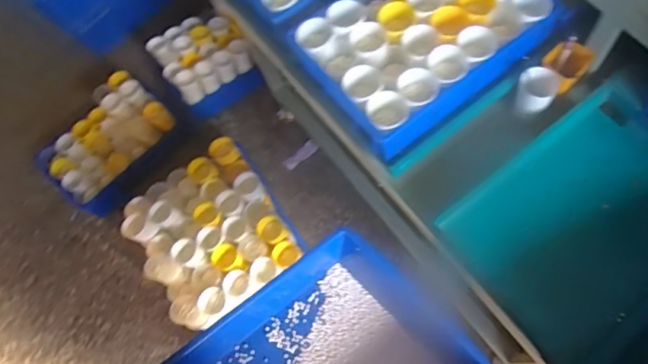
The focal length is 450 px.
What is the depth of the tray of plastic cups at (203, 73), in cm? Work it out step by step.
Opposite edges: (181, 22), (234, 103)
Physical size: about 31.4 cm
Apparent size = sqrt((234 - 181)^2 + (103 - 22)^2) = 97 px
Depth = focal length * physical size / apparent size = 450 * 31.4 / 97 = 145.7 cm
